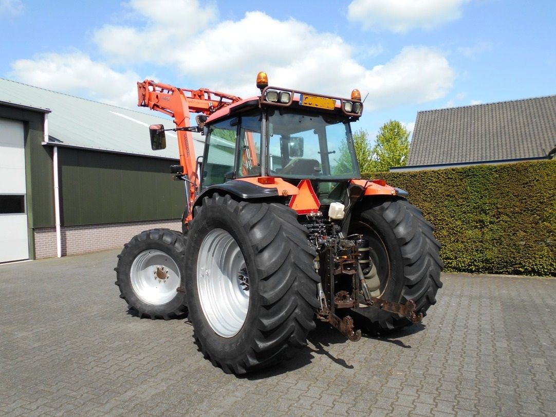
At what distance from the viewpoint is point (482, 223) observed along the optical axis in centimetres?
886

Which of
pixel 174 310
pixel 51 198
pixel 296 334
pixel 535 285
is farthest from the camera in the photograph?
pixel 51 198

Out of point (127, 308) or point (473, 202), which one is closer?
point (127, 308)

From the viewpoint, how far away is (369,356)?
4.33 m

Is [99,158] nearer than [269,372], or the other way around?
[269,372]

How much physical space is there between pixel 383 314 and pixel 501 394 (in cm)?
145

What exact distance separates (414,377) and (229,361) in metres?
1.58

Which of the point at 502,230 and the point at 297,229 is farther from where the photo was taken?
the point at 502,230

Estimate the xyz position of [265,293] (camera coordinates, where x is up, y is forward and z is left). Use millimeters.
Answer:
(-676, 3566, 96)

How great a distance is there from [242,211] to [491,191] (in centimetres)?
659

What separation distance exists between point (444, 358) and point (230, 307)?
211 centimetres

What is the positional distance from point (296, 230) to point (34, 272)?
895 cm

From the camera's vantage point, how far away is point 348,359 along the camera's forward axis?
425 cm

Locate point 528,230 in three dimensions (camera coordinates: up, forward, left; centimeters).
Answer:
(-40, 843, -469)

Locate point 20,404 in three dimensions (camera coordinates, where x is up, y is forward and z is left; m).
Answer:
(-1.51, 3.46, 1.98)

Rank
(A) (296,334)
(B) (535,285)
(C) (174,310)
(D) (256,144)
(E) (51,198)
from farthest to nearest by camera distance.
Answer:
(E) (51,198)
(B) (535,285)
(C) (174,310)
(D) (256,144)
(A) (296,334)

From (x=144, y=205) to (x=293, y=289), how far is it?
13.4m

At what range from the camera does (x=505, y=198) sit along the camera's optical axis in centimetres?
857

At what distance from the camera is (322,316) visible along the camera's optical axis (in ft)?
12.9

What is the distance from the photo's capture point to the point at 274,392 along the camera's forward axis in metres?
3.54

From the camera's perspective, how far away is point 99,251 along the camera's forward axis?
46.6 ft

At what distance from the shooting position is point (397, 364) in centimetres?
412

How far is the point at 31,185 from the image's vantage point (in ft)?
40.1
